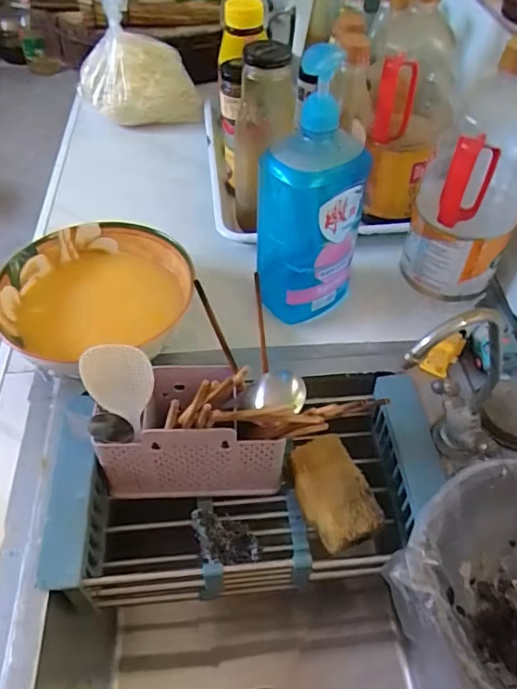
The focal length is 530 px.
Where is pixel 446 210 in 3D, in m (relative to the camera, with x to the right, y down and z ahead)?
(0.199, -0.142, 0.557)

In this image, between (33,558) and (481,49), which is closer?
(33,558)

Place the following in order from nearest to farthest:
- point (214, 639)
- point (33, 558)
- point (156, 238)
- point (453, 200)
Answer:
1. point (33, 558)
2. point (453, 200)
3. point (156, 238)
4. point (214, 639)

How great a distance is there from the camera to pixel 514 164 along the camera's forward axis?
530 millimetres

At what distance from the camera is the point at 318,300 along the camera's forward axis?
0.614 m

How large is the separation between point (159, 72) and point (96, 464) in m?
0.684

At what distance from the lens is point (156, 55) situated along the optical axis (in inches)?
35.22

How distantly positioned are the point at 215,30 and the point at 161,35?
11.0cm

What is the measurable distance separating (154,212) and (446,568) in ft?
2.228

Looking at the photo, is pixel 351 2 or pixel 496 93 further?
pixel 351 2

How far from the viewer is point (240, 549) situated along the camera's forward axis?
51.5 centimetres

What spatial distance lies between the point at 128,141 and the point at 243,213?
1.017ft

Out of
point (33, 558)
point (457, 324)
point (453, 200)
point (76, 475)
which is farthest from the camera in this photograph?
point (453, 200)

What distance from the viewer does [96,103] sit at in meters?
0.921

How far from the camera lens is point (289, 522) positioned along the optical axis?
55.4 centimetres

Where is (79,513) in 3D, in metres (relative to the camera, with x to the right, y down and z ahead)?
(-0.161, 0.152, 0.478)

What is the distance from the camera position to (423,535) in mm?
413

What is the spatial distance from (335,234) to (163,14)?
0.718m

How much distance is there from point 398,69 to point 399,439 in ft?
1.362

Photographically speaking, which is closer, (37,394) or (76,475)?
(76,475)

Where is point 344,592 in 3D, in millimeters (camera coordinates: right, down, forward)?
(119, 344, 735)

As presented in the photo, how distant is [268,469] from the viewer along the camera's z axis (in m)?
0.539

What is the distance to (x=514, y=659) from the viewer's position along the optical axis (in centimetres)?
40.1
